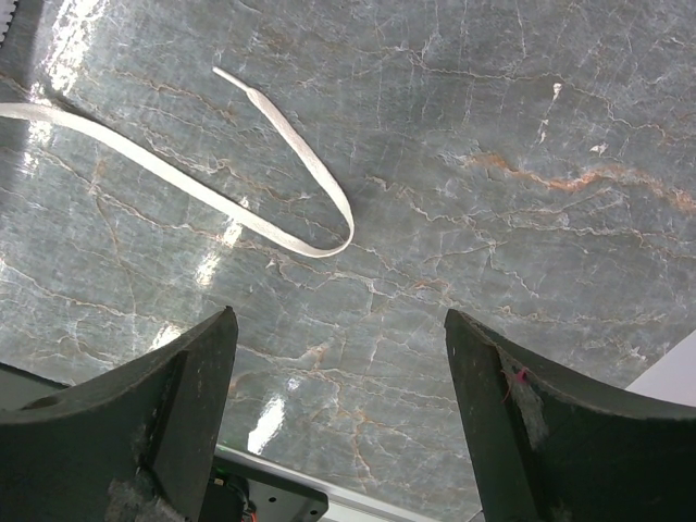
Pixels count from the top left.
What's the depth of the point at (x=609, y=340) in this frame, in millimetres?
Close to 322 mm.
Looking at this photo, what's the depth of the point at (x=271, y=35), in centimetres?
It's 20.2 cm away.
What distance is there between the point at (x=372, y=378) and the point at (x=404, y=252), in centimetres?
It's about 10.2 cm.
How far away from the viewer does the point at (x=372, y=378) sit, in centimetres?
Its depth is about 30.9 cm.
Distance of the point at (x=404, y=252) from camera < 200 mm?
No.
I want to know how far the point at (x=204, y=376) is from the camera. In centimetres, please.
The camera is 11.5 cm from the point at (x=204, y=376).
